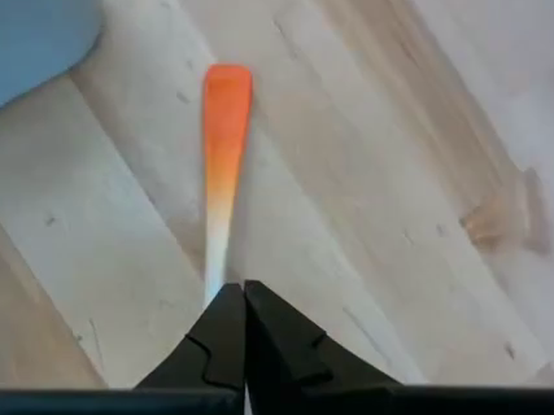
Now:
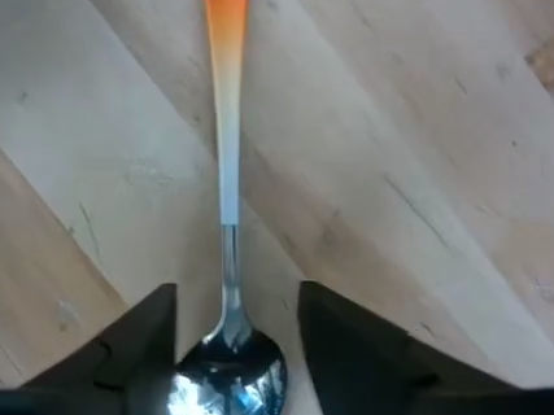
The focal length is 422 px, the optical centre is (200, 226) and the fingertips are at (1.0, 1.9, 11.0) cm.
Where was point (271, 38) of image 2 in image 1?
[260, 189]
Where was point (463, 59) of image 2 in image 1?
[410, 217]
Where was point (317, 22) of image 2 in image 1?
[297, 178]
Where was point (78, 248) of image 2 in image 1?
[83, 353]
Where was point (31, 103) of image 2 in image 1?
[58, 227]
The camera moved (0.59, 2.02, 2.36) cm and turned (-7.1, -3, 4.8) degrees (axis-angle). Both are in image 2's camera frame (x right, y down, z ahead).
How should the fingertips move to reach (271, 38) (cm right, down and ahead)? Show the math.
In image 1: (260, 189)
Lens distortion: small
Without the rotation = (260, 189) rotated by (7.1, 3, -4.8) degrees = (279, 129)
Disparity in y = 129 - 38 = 91 px
Pixels from centre = 129 - 226 = -97 px
Depth = (focal length * move down - pixels from centre * move ahead) / disparity = (422 * 2.02 - (-97) * 2.36) / 91 = (852.44 - (-228.92)) / 91 = 1081.36 / 91 = 11.9 cm
Right of the camera = (x - centre x) * depth / focal length = (271 - 200) * 11.9 / 422 = 2.0 cm
Down from the camera = (y - centre y) * depth / focal length = (38 - 226) * 11.9 / 422 = -5.3 cm
From the fingertips = (right, down, depth) - fingertips = (2.0, -5.3, 11.9) - (1.0, 1.9, 11.0) = (1.0, -7.2, 0.9) cm
Between the fingers? no
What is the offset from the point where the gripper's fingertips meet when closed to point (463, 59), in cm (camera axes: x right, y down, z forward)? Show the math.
In image 1: (410, 217)
Lens distortion: small
Without the rotation = (410, 217) rotated by (7.1, 3, -4.8) degrees = (438, 144)
Disparity in y = 144 - 59 = 85 px
Pixels from centre = 144 - 226 = -82 px
Depth = (focal length * move down - pixels from centre * move ahead) / disparity = (422 * 2.02 - (-82) * 2.36) / 85 = (852.44 - (-193.52)) / 85 = 1045.96 / 85 = 12.3 cm
Right of the camera = (x - centre x) * depth / focal length = (463 - 200) * 12.3 / 422 = 7.7 cm
Down from the camera = (y - centre y) * depth / focal length = (59 - 226) * 12.3 / 422 = -4.9 cm
From the fingertips = (right, down, depth) - fingertips = (7.7, -4.9, 12.3) - (1.0, 1.9, 11.0) = (6.7, -6.8, 1.3) cm
Between the fingers? no
